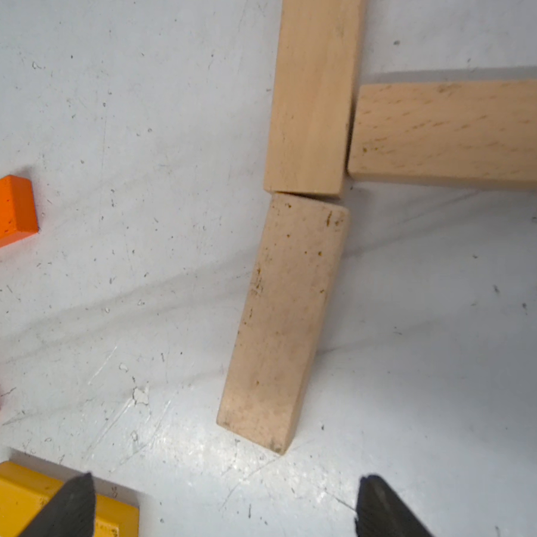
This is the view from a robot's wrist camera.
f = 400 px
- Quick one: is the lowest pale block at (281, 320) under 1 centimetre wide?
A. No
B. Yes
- A
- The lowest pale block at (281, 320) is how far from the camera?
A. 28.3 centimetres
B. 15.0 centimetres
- B
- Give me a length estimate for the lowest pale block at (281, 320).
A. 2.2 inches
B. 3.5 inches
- B
